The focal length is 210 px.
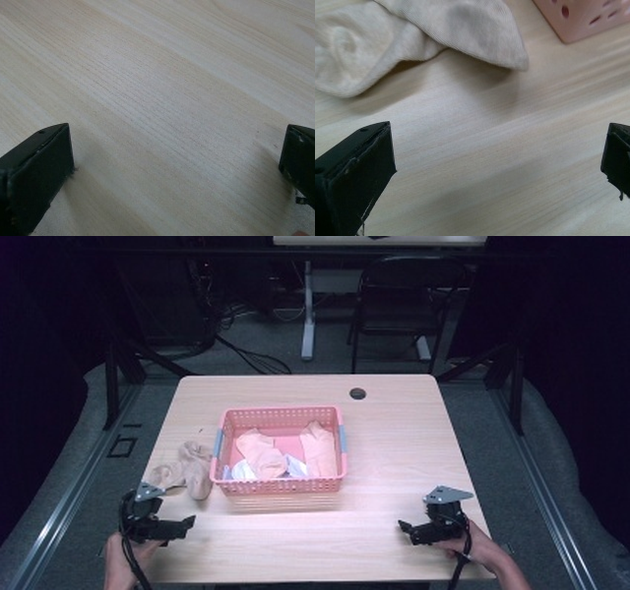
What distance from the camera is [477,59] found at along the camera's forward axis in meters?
0.160

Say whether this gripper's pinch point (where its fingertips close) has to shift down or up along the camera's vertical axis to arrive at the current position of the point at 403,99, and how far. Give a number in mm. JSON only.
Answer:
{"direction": "up", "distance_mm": 20}

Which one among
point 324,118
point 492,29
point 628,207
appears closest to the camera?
point 628,207

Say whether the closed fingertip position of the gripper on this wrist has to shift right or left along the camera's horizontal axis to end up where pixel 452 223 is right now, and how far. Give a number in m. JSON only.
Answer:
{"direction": "left", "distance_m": 0.024}

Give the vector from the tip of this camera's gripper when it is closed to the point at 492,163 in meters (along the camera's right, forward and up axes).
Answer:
(0.000, 0.021, -0.021)

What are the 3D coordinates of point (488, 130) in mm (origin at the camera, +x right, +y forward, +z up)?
(11, 141, -8)

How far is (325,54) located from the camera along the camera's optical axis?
0.165 metres

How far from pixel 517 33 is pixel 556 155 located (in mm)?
97

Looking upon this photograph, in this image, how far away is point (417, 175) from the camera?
0.132m

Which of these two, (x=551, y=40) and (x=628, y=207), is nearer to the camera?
(x=628, y=207)

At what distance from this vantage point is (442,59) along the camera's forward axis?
161 mm

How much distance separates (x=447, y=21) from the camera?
0.557 feet

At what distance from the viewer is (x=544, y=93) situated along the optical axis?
0.149 m

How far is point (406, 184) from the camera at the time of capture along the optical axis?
0.429ft

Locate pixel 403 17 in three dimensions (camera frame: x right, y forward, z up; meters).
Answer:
(-0.055, 0.172, 0.081)

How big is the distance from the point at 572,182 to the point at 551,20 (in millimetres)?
119

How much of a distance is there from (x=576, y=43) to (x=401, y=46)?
135 millimetres

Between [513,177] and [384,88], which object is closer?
[513,177]

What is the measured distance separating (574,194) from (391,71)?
0.487ft

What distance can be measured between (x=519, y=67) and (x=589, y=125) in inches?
2.48

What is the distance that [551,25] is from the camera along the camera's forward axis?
0.163 metres

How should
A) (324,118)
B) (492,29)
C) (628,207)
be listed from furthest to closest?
(492,29) → (324,118) → (628,207)

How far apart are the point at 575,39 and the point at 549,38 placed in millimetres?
19

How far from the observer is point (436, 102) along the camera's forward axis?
0.488ft

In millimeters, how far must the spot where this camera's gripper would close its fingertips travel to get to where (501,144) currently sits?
27

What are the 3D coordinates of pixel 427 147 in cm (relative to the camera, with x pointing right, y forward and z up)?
(-2.9, 13.8, -1.9)

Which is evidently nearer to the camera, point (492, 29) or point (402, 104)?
point (402, 104)
